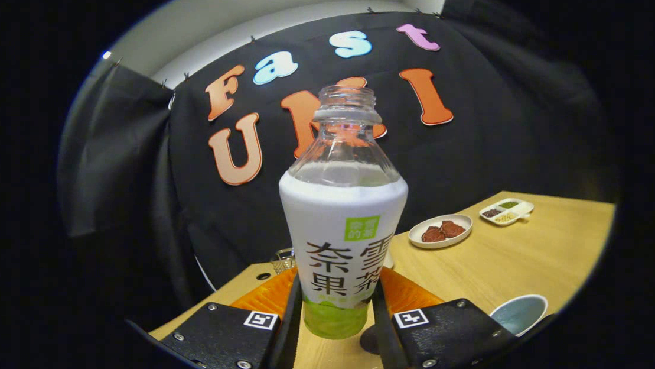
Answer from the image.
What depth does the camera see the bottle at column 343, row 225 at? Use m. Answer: approx. 0.071 m
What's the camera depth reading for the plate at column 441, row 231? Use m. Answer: approx. 0.456 m
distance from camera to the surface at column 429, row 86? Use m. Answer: approx. 0.634 m
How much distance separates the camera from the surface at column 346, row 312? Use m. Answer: approx. 0.099 m
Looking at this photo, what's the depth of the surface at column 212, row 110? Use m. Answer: approx. 0.816 m
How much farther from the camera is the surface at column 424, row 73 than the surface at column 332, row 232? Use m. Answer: approx. 0.564 m
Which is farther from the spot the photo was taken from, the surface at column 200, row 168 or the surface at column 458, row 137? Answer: the surface at column 200, row 168
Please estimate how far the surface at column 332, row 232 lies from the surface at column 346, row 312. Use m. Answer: approx. 0.079 m
